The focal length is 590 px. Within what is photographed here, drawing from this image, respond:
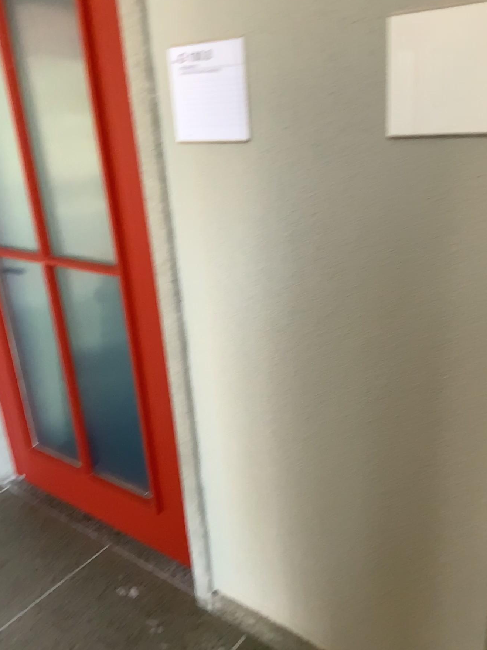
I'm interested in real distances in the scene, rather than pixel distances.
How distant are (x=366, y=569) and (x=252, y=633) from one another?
57cm

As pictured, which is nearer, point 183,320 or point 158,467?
point 183,320

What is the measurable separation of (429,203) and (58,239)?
6.76ft

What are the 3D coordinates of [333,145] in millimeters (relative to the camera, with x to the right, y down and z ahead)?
(180, -362, 1177)

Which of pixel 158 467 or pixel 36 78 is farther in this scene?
pixel 36 78

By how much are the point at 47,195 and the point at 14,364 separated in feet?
2.55

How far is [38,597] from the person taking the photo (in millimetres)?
2097

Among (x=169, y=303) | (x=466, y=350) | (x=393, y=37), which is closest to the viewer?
(x=393, y=37)

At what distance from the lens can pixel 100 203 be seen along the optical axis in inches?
128

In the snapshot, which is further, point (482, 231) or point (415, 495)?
point (415, 495)

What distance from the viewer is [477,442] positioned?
1.22m

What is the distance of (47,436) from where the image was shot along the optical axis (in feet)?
9.41

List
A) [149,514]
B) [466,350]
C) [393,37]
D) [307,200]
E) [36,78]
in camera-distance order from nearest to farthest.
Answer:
[393,37] < [466,350] < [307,200] < [149,514] < [36,78]

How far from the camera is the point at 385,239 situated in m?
1.18

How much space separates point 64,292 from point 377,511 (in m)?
1.28

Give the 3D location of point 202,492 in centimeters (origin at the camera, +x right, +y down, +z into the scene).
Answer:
(-12, 51, 182)

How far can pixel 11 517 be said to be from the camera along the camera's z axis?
2.51 m

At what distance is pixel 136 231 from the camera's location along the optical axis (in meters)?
1.70

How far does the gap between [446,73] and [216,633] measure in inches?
67.9

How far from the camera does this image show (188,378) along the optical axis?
5.45ft

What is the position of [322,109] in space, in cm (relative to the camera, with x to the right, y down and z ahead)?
(16, -43, 117)

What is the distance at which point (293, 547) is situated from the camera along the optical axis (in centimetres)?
165

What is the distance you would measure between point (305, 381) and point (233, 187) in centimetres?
49
